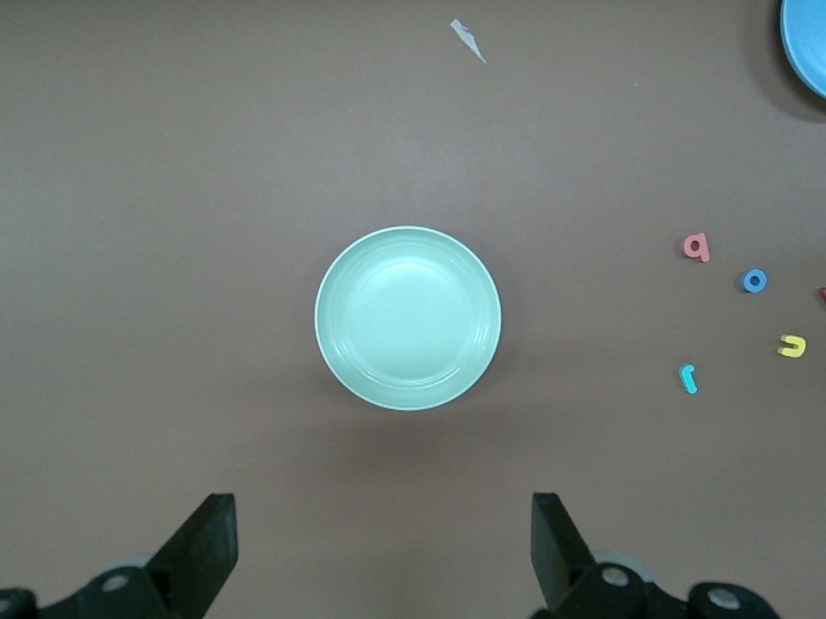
To bring the fingertips to the plate at <408, 312>, the gripper must move 0.0 centimetres to the right, 3.1 centimetres up and 38.7 centimetres forward.
